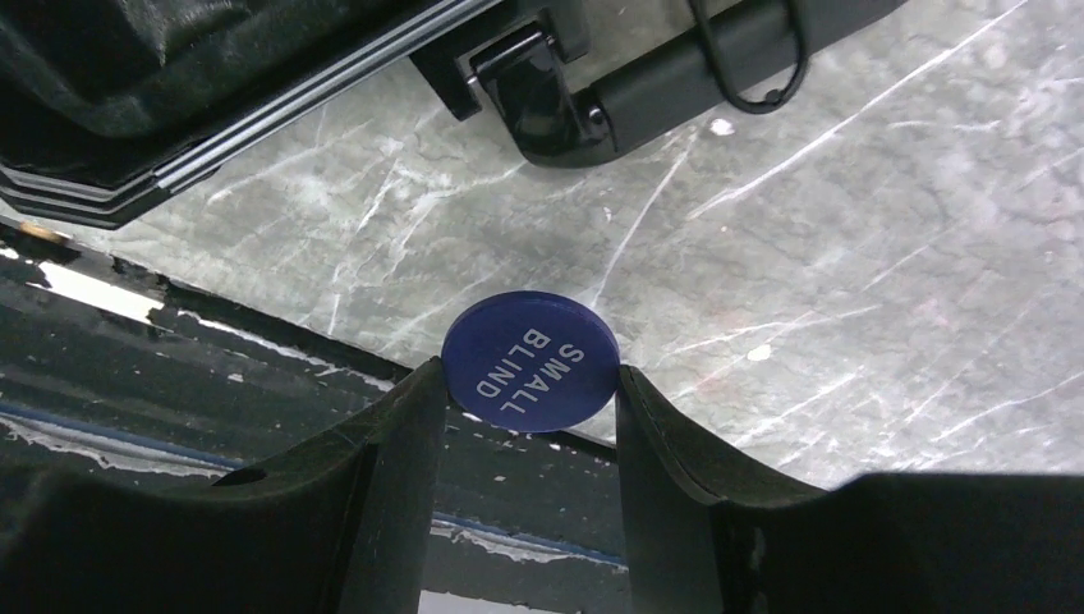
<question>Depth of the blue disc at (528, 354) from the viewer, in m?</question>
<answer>The depth is 0.142 m.</answer>
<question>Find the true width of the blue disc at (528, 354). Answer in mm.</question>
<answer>Probably around 45 mm.</answer>
